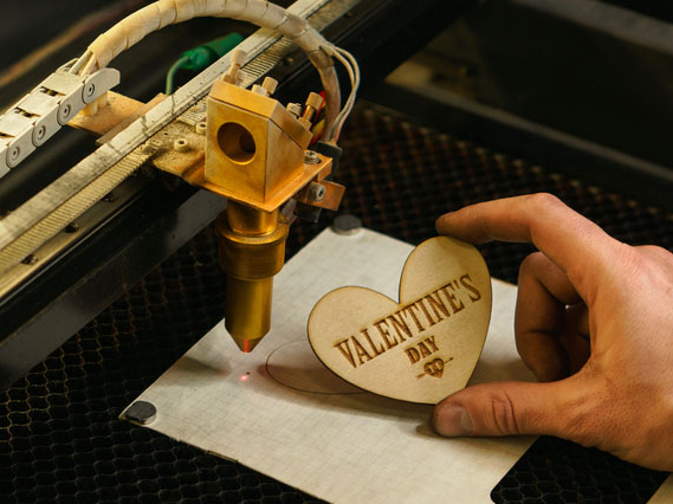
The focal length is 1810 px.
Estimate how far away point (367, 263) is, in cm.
79.4
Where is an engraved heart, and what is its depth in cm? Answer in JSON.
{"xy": [409, 325], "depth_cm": 71.4}
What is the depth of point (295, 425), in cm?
70.7
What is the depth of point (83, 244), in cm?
66.1
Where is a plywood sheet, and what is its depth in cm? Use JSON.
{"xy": [380, 430], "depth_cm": 71.1}
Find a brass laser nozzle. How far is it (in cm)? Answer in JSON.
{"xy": [250, 269], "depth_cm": 67.8}
